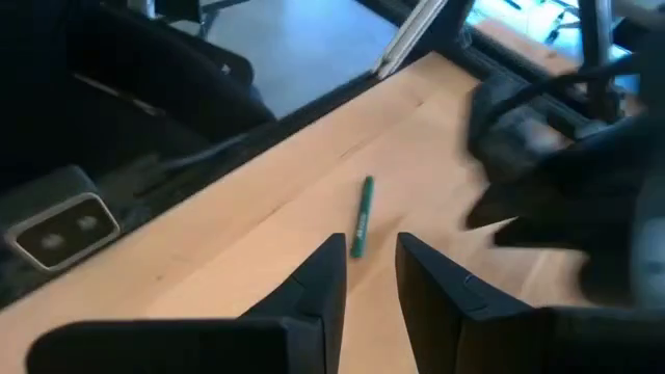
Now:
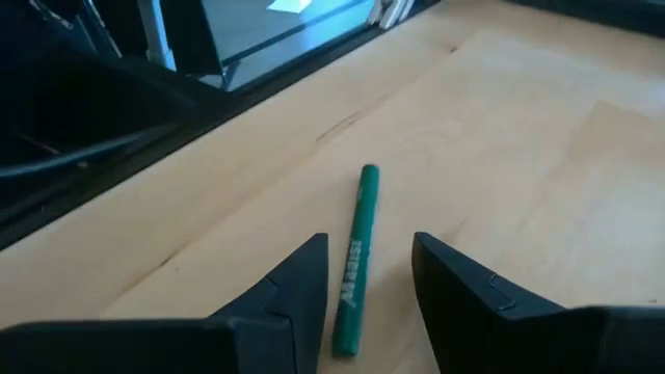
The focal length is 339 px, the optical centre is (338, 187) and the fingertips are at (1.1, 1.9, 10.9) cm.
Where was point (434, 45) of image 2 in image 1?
[409, 98]
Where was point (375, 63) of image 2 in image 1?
[373, 108]
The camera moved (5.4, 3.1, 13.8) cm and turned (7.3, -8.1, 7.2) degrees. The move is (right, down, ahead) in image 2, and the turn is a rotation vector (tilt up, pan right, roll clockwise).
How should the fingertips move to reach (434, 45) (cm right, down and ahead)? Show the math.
Same point in image 1: (409, 98)
Lens distortion: small
Without the rotation = (409, 98) rotated by (-7.3, 8.1, -7.2) degrees = (449, 129)
Parallax in y = 129 - 45 = 84 px
Pixels from centre = 129 - 187 = -58 px
Depth = (focal length * move down - pixels from centre * move ahead) / parallax = (339 * 3.1 - (-58) * 13.8) / 84 = (1050.9 - (-800.4)) / 84 = 1851.3 / 84 = 22.0 cm
Right of the camera = (x - centre x) * depth / focal length = (434 - 338) * 22.0 / 339 = 6.2 cm
Down from the camera = (y - centre y) * depth / focal length = (45 - 187) * 22.0 / 339 = -9.2 cm
From the fingertips = (right, down, depth) - fingertips = (6.2, -9.2, 22.0) - (1.1, 1.9, 10.9) = (5.1, -11.1, 11.1) cm
Is that point where the fingertips would close? no
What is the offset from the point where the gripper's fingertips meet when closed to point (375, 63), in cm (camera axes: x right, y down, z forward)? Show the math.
Same point in image 1: (373, 108)
Lens distortion: small
Without the rotation = (373, 108) rotated by (-7.3, 8.1, -7.2) degrees = (413, 144)
Parallax in y = 144 - 63 = 81 px
Pixels from centre = 144 - 187 = -43 px
Depth = (focal length * move down - pixels from centre * move ahead) / parallax = (339 * 3.1 - (-43) * 13.8) / 81 = (1050.9 - (-593.4)) / 81 = 1644.3 / 81 = 20.3 cm
Right of the camera = (x - centre x) * depth / focal length = (375 - 338) * 20.3 / 339 = 2.2 cm
Down from the camera = (y - centre y) * depth / focal length = (63 - 187) * 20.3 / 339 = -7.4 cm
From the fingertips = (right, down, depth) - fingertips = (2.2, -7.4, 20.3) - (1.1, 1.9, 10.9) = (1.1, -9.3, 9.4) cm
Is that point where the fingertips would close? no
